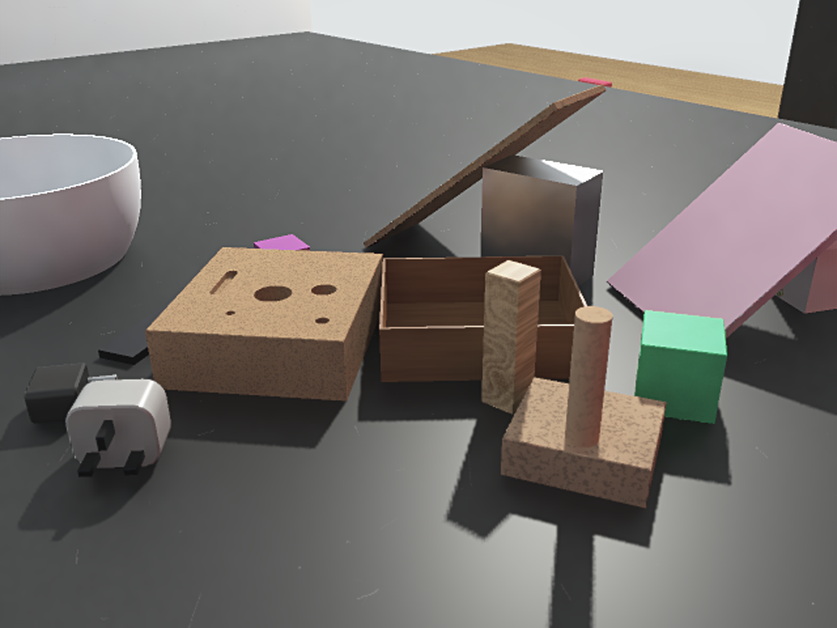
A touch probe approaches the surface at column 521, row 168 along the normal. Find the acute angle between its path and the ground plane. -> ~89°
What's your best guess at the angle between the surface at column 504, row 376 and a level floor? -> ~90°
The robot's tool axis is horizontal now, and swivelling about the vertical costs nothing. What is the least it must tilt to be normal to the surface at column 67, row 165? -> ~6°
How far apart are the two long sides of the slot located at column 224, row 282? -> ~0.8 centimeters
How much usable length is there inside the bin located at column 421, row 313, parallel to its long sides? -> ~12.3 centimeters
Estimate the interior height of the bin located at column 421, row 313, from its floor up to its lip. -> ~3.4 centimeters
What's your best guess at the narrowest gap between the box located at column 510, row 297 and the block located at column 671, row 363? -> ~5.6 centimeters
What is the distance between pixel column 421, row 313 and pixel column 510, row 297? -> ~14.8 centimeters
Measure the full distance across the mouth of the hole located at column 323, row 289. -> ~1.6 centimeters
